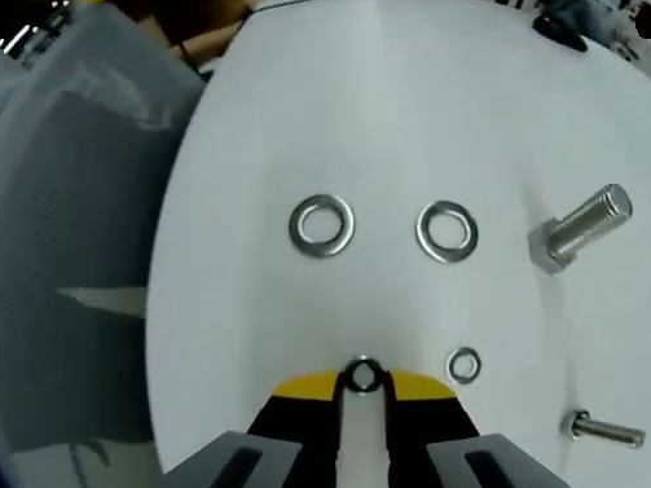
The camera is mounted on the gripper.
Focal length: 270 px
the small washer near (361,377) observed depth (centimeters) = 11.7
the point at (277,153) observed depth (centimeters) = 16.9
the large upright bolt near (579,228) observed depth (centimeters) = 8.7
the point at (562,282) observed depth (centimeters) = 11.3
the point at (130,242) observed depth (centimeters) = 19.4
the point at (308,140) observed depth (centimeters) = 16.9
